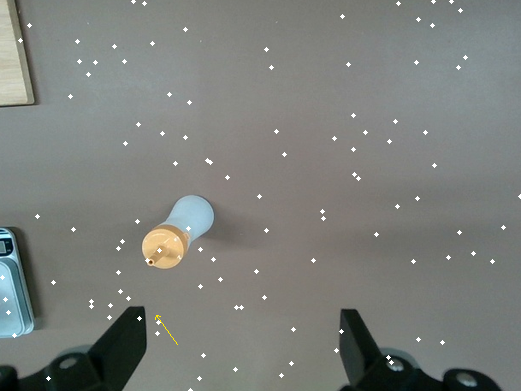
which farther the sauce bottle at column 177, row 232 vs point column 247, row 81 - point column 247, row 81
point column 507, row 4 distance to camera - 47.7 centimeters
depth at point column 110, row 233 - 58.3 centimeters
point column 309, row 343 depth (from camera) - 61.3 centimeters
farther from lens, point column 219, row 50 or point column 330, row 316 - point column 330, row 316
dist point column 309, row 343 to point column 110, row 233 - 41.3 centimeters
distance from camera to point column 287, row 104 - 52.2 centimeters
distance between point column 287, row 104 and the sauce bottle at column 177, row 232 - 26.2 centimeters
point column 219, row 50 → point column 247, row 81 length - 6.2 centimeters
